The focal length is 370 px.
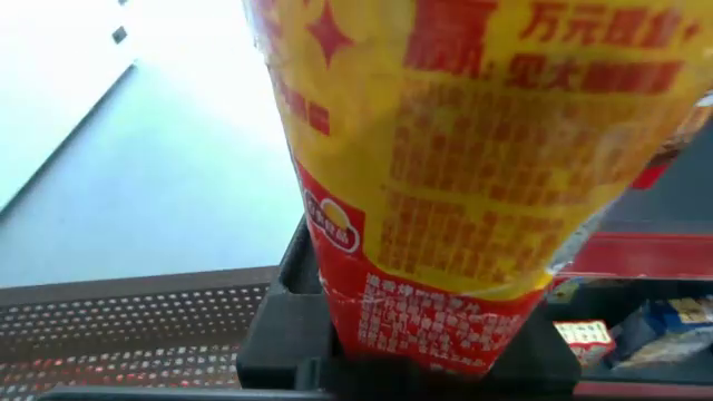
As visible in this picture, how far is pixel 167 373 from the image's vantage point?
347 mm

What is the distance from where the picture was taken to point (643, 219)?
302 mm

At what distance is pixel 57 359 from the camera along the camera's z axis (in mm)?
354

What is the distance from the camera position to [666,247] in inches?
11.64

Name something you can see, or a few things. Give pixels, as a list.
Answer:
- can (468,168)

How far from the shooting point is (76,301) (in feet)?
1.03

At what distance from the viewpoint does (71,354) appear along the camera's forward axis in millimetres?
355

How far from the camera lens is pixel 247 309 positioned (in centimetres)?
34.3
